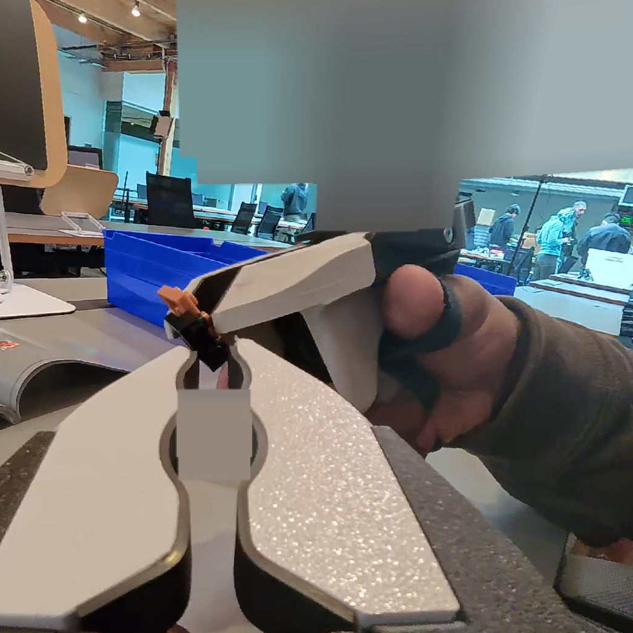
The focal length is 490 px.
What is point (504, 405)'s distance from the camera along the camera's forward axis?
0.261m

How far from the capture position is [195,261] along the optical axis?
1.815 ft

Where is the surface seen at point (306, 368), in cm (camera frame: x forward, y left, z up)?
(19.7, 0.6, -2.2)

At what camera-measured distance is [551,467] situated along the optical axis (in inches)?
11.13

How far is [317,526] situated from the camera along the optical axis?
0.073 m

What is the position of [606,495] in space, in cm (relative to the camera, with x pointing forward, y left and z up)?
(29.4, -15.2, -10.1)

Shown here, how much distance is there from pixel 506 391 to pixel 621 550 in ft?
0.958

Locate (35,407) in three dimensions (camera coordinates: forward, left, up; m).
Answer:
(0.328, 0.211, -0.068)

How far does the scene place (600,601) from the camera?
0.399 metres

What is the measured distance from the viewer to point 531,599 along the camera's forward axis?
67 mm

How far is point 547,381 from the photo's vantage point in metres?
0.265

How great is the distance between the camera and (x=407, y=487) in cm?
8.4

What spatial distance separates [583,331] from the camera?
28.1 centimetres
